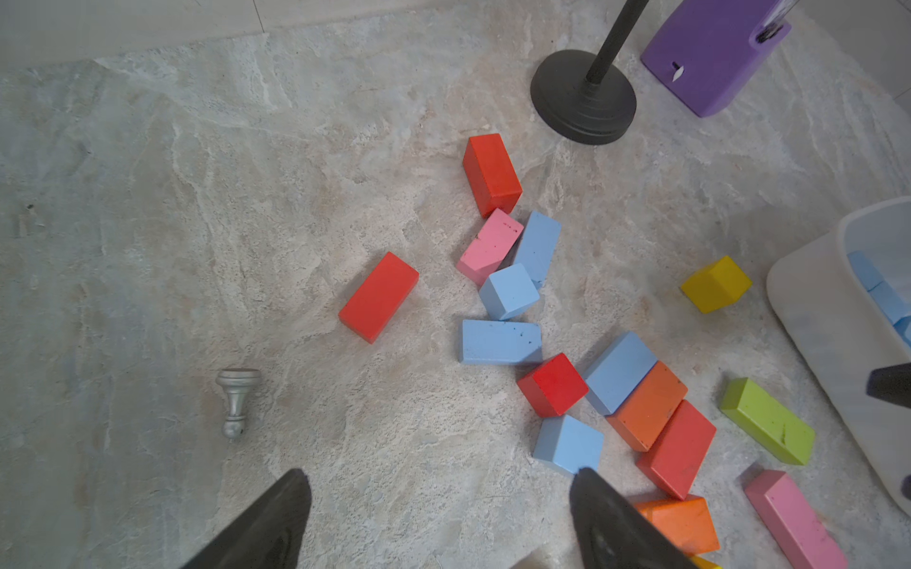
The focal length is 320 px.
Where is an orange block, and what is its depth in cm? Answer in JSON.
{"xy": [640, 419], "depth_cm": 22.3}
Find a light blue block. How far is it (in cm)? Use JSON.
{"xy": [627, 360], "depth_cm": 23.6}
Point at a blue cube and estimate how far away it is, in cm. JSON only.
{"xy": [507, 293], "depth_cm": 22.4}
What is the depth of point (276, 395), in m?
0.208
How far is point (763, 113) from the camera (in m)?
0.379
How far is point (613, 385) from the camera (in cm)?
22.9
